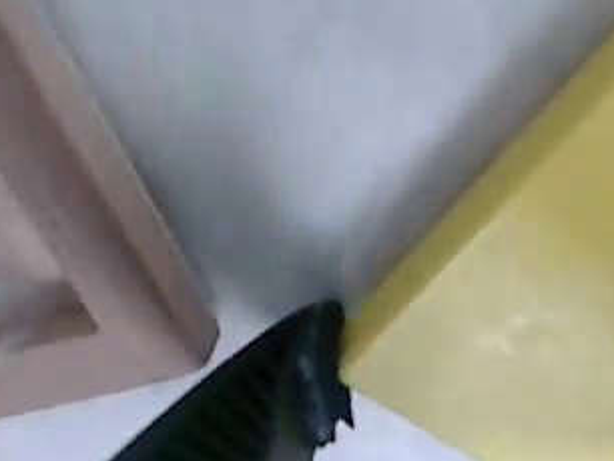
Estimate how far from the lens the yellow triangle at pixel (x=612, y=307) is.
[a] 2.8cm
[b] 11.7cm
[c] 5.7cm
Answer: b
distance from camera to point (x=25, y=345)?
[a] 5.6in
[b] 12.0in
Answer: a
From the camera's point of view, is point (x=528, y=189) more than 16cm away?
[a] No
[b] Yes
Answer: a
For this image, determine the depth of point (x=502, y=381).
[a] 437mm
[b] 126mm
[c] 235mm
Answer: b
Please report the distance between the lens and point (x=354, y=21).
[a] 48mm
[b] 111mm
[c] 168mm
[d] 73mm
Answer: b
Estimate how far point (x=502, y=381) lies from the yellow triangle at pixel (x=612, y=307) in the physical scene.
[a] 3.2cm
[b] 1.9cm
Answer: b
